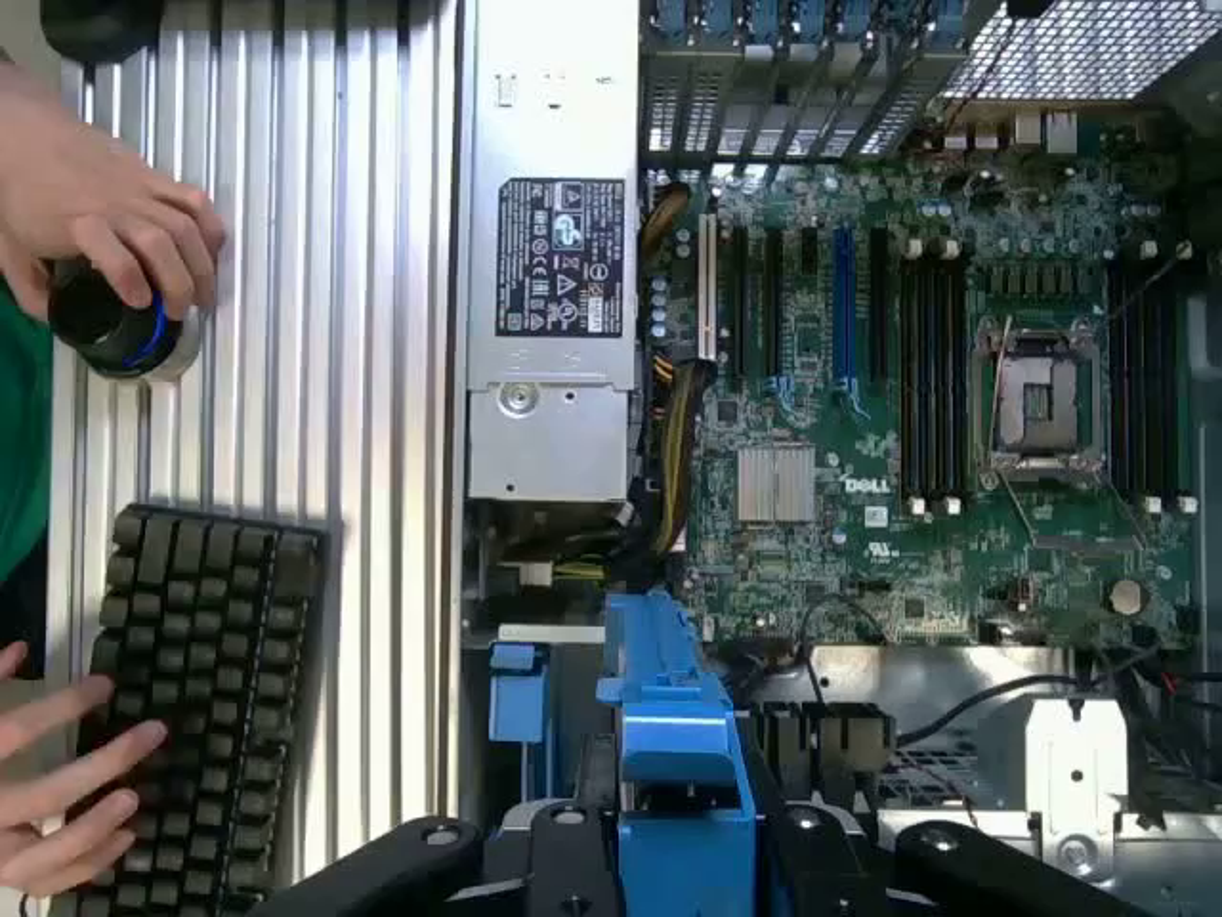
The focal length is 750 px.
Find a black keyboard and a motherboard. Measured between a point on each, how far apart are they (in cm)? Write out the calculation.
Black keyboard: pixel (210, 600), depth ≈ 42.3 cm
Motherboard: pixel (940, 457), depth ≈ 43.0 cm
Difference across the image ≈ 42.4 cm
Depth difference = 43.0 - 42.3 = 0.7 cm
Total distance = √(difference across the image² + depth difference²) = √(42.4² + 0.7²) = 42.4 cm
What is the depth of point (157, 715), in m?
0.422
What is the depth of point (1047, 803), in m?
0.348
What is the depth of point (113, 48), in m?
0.470
